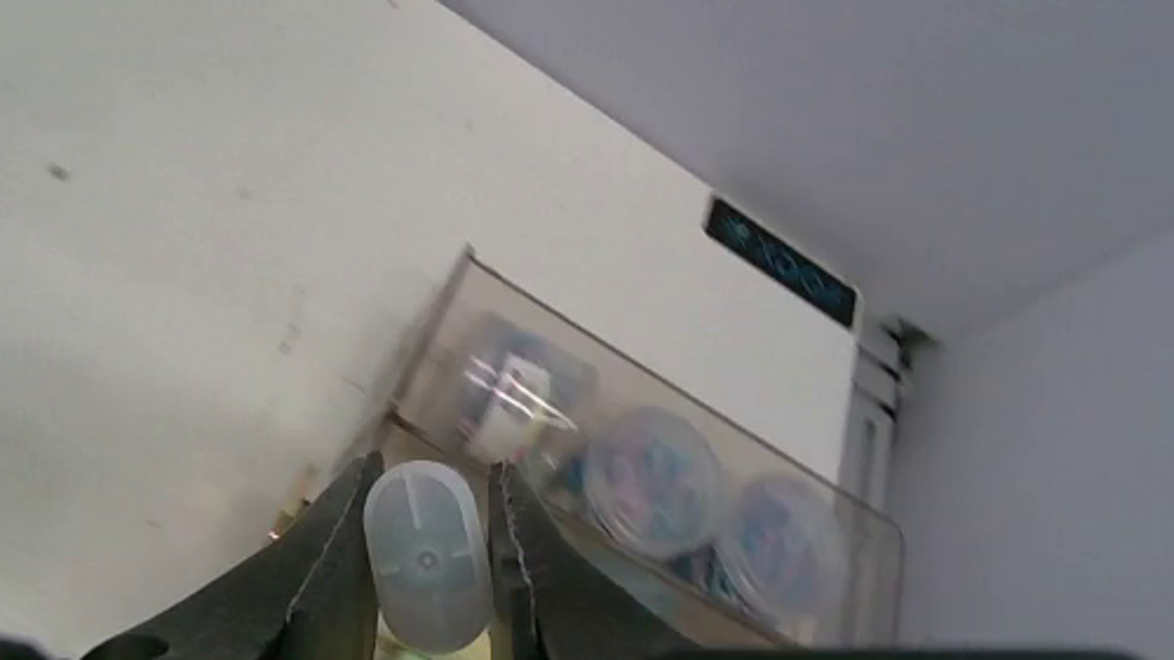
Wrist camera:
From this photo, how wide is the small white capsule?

0.5 inches

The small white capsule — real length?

0.9 inches

